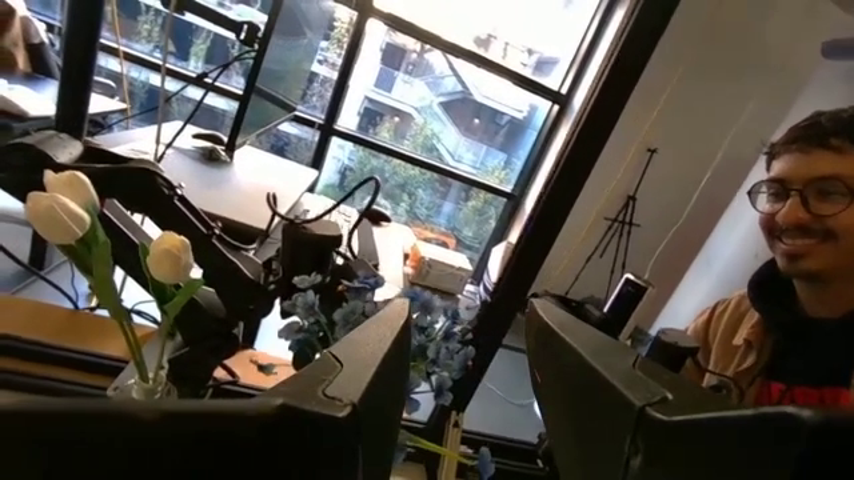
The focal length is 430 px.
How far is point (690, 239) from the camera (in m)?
3.272
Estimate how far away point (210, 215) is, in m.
0.811
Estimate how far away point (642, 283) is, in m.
2.180
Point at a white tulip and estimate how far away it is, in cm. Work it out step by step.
Location: (60, 220)
Edge pixels: (41, 236), (66, 199)
Span in pixels = sqrt((66 - 41)^2 + (236 - 199)^2) = 45 px
Physical span ≈ 3.6 cm
Distance = focal length * physical span / span in pixels = 430 * 3.6 / 45 = 34.4 cm
